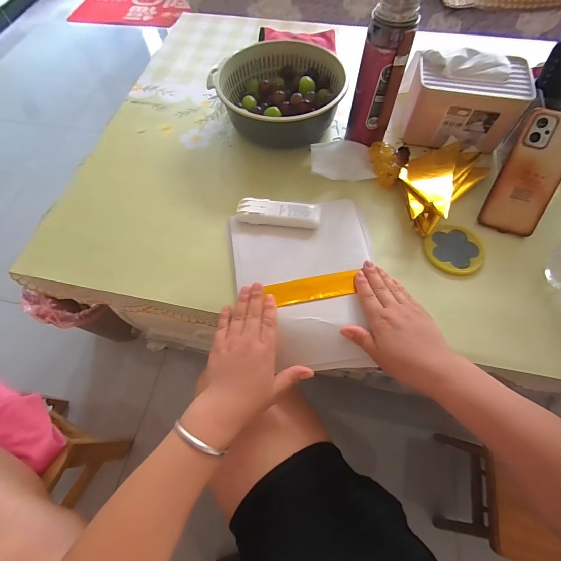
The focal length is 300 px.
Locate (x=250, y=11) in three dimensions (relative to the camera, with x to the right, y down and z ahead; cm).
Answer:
(-10.7, -95.3, 108.2)

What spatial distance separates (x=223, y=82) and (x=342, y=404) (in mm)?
1017

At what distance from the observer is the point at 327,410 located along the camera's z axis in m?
1.13

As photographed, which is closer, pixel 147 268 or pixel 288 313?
pixel 288 313

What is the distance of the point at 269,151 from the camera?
1.788 feet

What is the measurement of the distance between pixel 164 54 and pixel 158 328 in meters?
0.64

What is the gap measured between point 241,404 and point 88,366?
750 millimetres

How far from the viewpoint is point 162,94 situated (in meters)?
0.64

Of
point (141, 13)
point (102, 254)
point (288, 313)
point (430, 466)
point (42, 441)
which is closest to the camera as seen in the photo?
point (288, 313)

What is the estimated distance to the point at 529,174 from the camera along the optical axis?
17.06 inches

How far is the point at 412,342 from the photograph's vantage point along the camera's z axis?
1.123ft

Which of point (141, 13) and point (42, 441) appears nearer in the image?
point (42, 441)

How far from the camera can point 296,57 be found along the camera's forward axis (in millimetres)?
587

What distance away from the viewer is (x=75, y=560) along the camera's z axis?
0.825ft

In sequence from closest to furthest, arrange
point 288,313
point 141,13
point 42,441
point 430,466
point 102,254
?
1. point 288,313
2. point 102,254
3. point 42,441
4. point 430,466
5. point 141,13

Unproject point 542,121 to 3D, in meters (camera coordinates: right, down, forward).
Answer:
(0.358, -0.217, 0.415)

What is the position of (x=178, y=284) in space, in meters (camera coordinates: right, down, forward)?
(-0.153, 0.006, 0.459)

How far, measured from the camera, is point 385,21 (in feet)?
1.29

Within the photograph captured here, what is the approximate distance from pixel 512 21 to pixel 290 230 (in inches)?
45.89

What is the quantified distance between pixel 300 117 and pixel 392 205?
0.21 m

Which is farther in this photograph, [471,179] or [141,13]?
[141,13]

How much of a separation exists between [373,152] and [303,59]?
0.25 m

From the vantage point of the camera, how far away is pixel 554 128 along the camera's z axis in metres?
0.41
